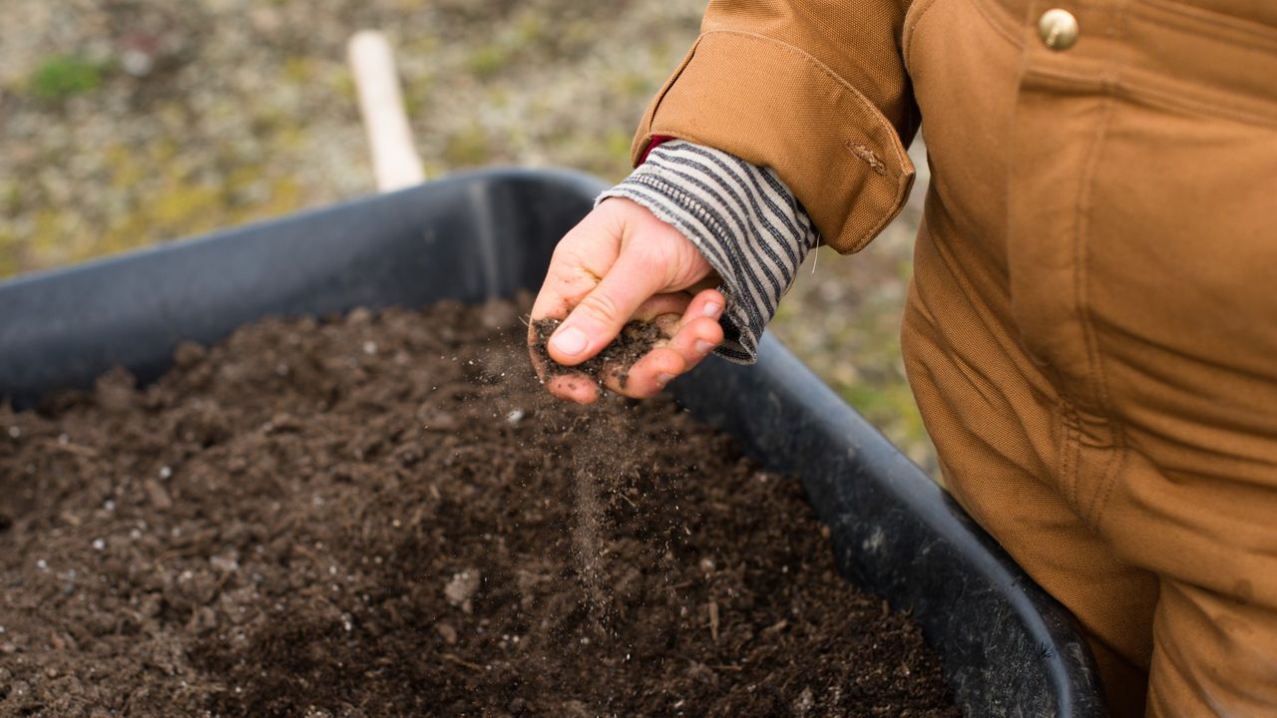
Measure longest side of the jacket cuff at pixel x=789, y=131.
about 0.132 m
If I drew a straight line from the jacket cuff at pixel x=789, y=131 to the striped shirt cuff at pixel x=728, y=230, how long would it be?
about 0.059 m
